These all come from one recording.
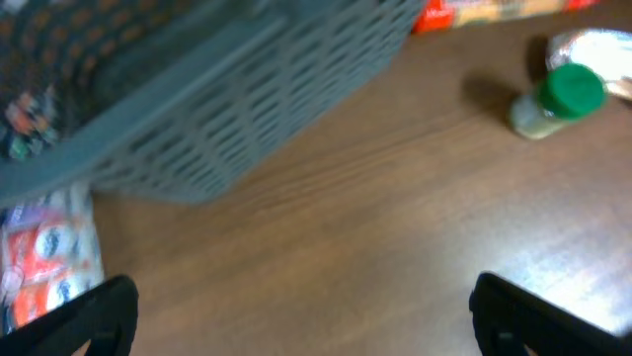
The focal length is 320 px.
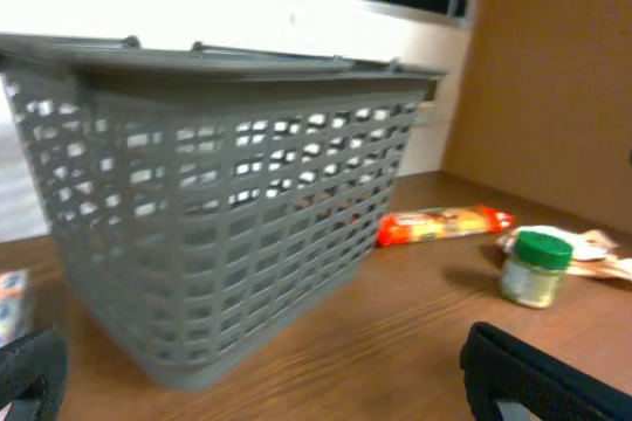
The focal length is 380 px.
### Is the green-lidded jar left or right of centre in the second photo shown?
right

